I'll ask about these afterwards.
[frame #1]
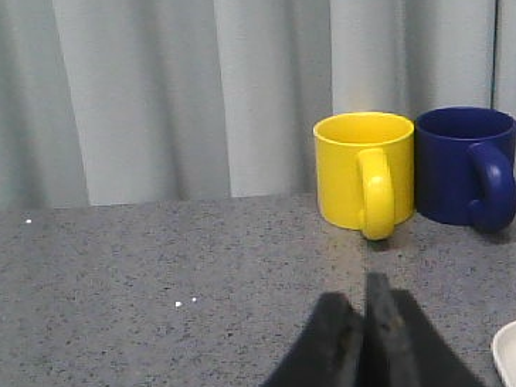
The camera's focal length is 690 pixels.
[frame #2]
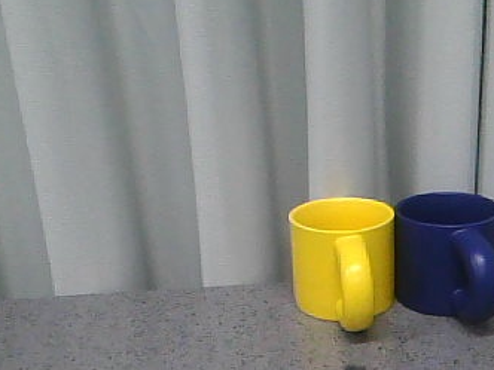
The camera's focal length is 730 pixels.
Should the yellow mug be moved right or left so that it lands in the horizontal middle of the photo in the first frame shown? left
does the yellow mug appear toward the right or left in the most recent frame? right
